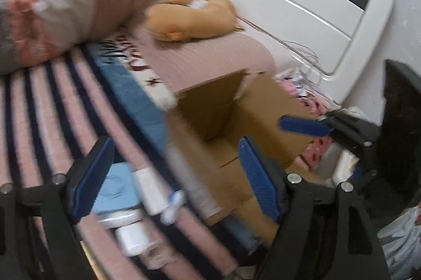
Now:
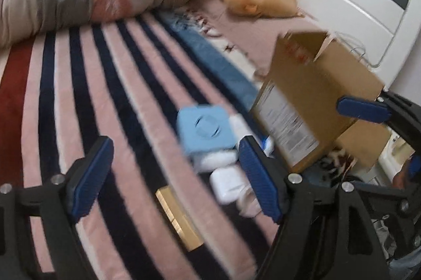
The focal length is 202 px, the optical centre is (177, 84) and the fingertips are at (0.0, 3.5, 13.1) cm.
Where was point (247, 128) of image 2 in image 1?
[156, 180]
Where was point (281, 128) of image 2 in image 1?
[196, 176]
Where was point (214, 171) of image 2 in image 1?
[119, 228]
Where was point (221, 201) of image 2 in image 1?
[128, 254]
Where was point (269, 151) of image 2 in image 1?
[178, 204]
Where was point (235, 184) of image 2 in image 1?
[138, 240]
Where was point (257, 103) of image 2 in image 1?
[173, 149]
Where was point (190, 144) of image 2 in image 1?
[96, 205]
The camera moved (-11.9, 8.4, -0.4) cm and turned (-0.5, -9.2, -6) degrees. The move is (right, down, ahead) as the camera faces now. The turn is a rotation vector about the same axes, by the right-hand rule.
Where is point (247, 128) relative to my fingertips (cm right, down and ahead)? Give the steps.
Same point in image 1: (156, 180)
Lens distortion: too large to triangulate
Estimated depth ~ 31.8 cm
Right of the camera ~ 11.7 cm
Down from the camera ~ 7.3 cm
From the fingertips = (right, down, depth) - fingertips = (11.7, 7.3, 31.8) - (0.0, 3.5, 13.1) = (11.7, 3.8, 18.7) cm
Between the fingers? no
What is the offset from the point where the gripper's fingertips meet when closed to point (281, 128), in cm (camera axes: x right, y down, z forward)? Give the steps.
Same point in image 1: (196, 176)
Lens distortion: too large to triangulate
Estimated depth ~ 28.7 cm
Right of the camera ~ 16.7 cm
Down from the camera ~ 7.1 cm
From the fingertips = (right, down, depth) - fingertips = (16.7, 7.1, 28.7) - (0.0, 3.5, 13.1) = (16.7, 3.6, 15.6) cm
Between the fingers? no
